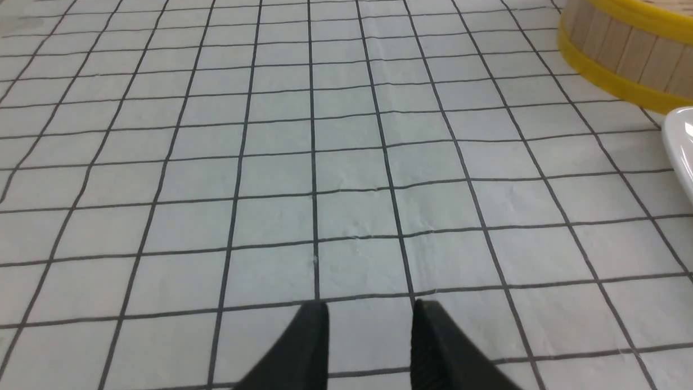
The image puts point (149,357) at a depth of 25.3 cm.
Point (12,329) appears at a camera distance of 26.6 cm.
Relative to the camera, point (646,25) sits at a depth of 35.6 cm.
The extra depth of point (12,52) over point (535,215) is 17.6 cm.
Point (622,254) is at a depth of 29.3 cm.
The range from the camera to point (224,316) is 26.9 cm.
